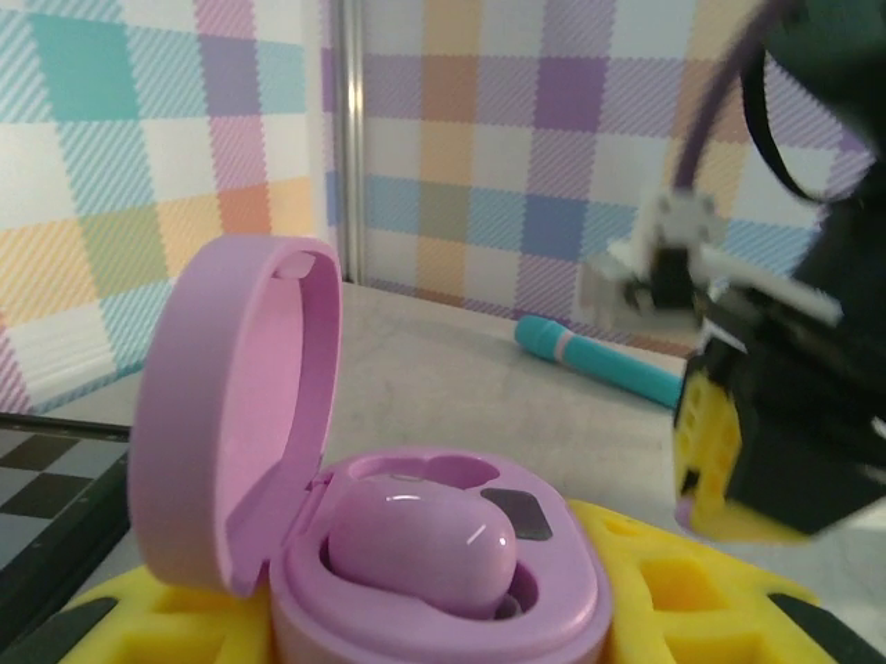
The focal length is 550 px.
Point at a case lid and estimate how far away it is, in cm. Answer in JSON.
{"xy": [281, 311], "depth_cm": 7.9}
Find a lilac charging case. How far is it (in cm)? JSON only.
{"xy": [236, 497], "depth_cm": 7.3}
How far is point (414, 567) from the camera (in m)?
0.057
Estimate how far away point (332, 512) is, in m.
0.072
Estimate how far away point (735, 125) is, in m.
0.629
